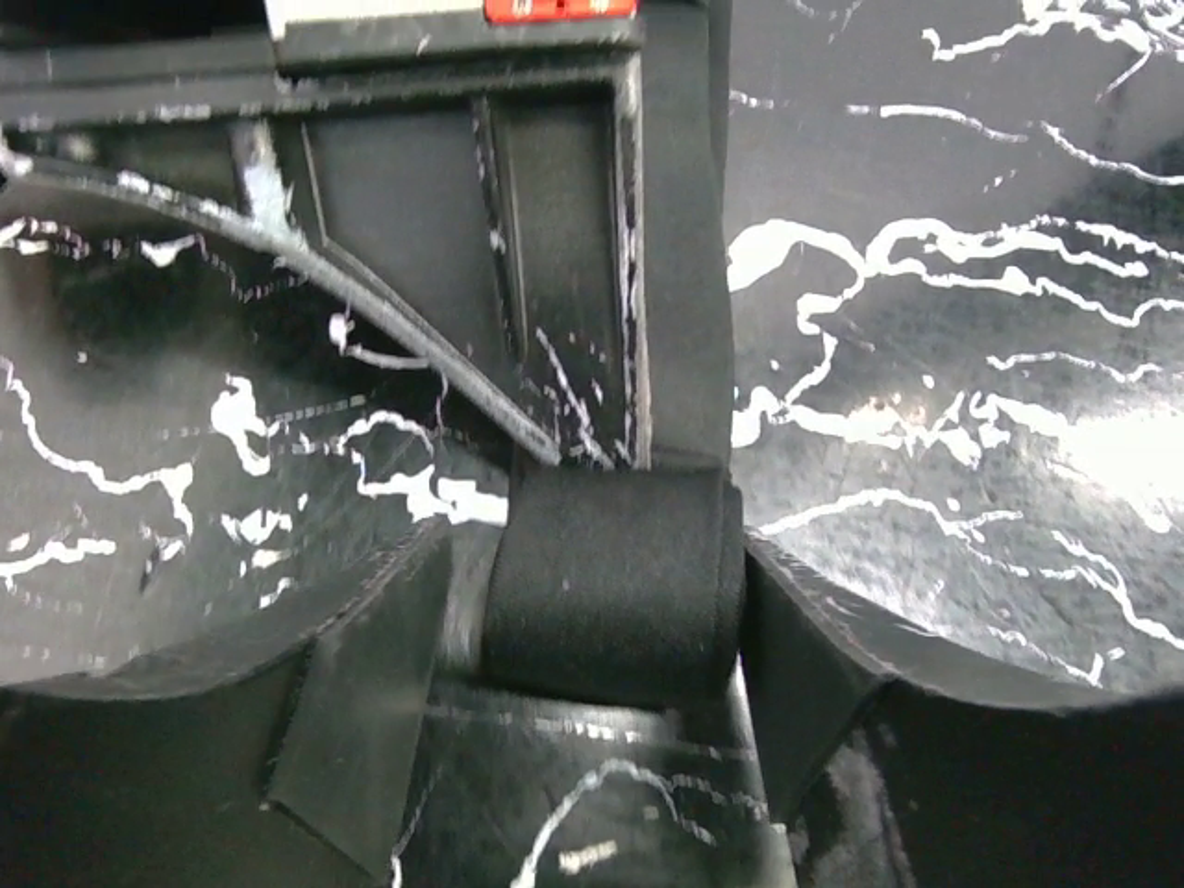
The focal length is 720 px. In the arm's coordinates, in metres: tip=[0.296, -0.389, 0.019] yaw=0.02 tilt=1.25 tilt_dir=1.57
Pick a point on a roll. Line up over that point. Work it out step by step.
Roll: at (611, 583)
Where the gripper would land: (585, 544)
Error right in the image ≈ 0.003 m
Error up in the image ≈ -0.012 m
Image right, in the arm's axes = (cos(yaw), sin(yaw)) = (cos(0.02), sin(0.02)) = (1.000, 0.020)
Image up, in the arm's axes = (-sin(yaw), cos(yaw)) = (-0.020, 1.000)
Move = error right × image right + error up × image up = 0.003 × (1.000, 0.020) + (-0.012) × (-0.020, 1.000) = (0.003, -0.012) m
Goal = tip + move = (0.296, -0.389) + (0.003, -0.012) = (0.299, -0.401) m
Distance to move = √(0.003² + (-0.012)²) = 0.012 m
Lined up already (within 0.02 m)? 0.012 < 0.02, so yes
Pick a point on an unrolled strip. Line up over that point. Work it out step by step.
Unrolled strip: at (676, 243)
Where the gripper would land: (585, 544)
Error right in the image ≈ 0.022 m
Error up in the image ≈ 0.078 m
Image right, in the arm's axes = (cos(yaw), sin(yaw)) = (cos(0.02), sin(0.02)) = (1.000, 0.020)
Image up, in the arm's axes = (-sin(yaw), cos(yaw)) = (-0.020, 1.000)
Move = error right × image right + error up × image up = 0.022 × (1.000, 0.020) + 0.078 × (-0.020, 1.000) = (0.020, 0.078) m
Goal = tip + move = (0.296, -0.389) + (0.020, 0.078) = (0.316, -0.311) m
Distance to move = √(0.020² + 0.078²) = 0.081 m
Lined up already (within 0.02 m)? 0.081 ≥ 0.02, so no
